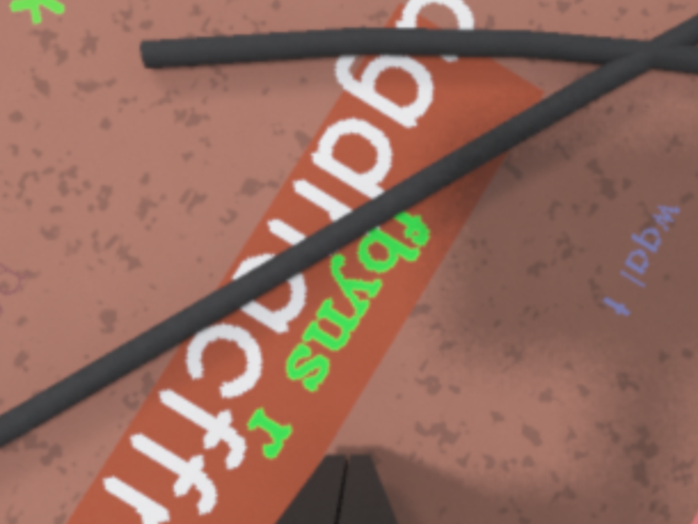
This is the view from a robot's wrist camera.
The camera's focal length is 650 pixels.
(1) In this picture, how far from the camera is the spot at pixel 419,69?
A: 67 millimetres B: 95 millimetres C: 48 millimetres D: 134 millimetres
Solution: D: 134 millimetres
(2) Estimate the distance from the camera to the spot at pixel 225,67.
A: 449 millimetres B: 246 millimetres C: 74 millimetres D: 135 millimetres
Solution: D: 135 millimetres
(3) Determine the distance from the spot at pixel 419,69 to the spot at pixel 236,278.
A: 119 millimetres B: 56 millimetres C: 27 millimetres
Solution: B: 56 millimetres
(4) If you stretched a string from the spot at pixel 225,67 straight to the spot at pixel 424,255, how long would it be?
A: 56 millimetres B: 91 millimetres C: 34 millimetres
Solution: A: 56 millimetres
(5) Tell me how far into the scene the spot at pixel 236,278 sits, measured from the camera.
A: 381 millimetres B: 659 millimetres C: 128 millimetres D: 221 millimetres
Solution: C: 128 millimetres
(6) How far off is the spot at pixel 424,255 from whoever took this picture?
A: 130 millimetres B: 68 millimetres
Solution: A: 130 millimetres
